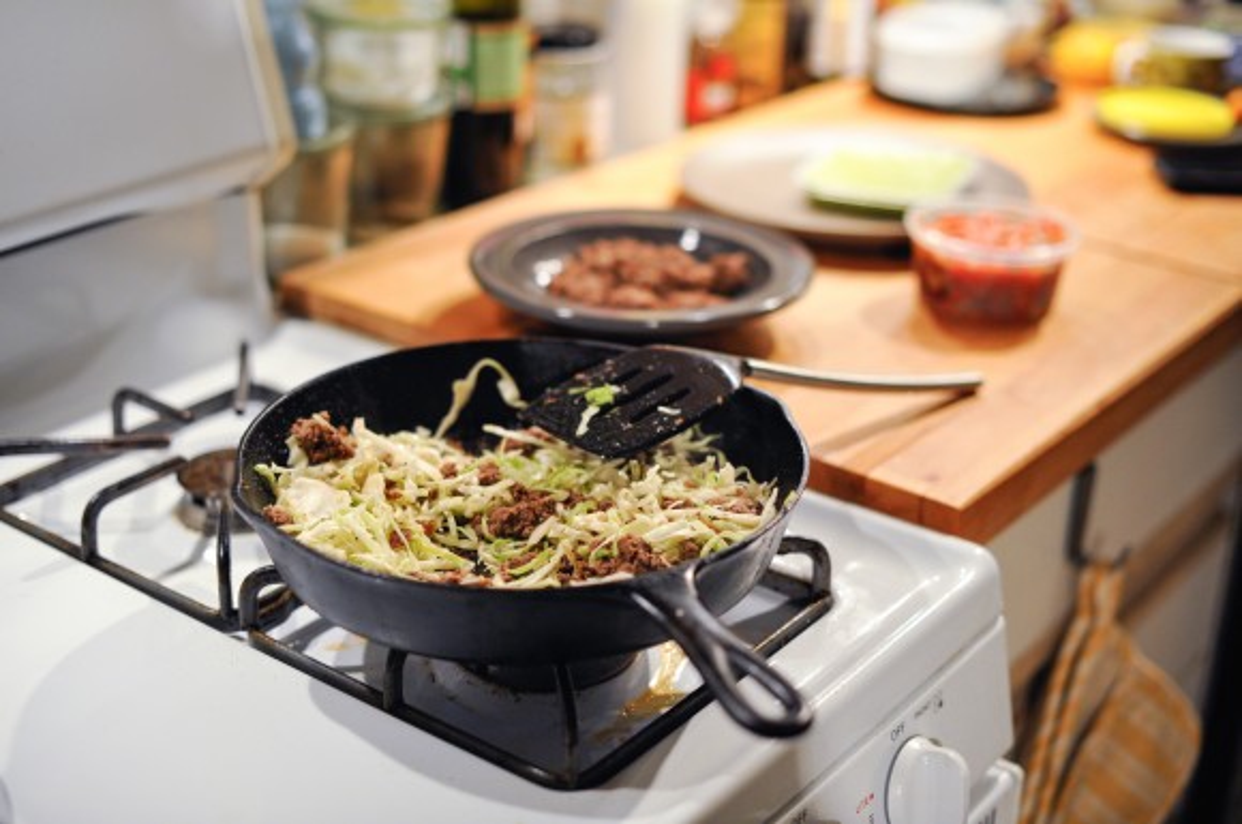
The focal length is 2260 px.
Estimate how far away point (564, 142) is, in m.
1.80
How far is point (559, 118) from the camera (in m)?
1.79
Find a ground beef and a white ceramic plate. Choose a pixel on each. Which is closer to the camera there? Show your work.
Ground beef: pixel (649, 277), depth ≈ 143.1 cm
White ceramic plate: pixel (784, 200), depth ≈ 165.7 cm
Comparison: 143.1 < 165.7
Answer: ground beef
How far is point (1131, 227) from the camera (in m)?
1.66
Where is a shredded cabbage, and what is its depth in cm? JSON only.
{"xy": [512, 504], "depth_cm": 113.5}
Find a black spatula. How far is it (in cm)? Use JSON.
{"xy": [682, 394], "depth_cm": 118.8}
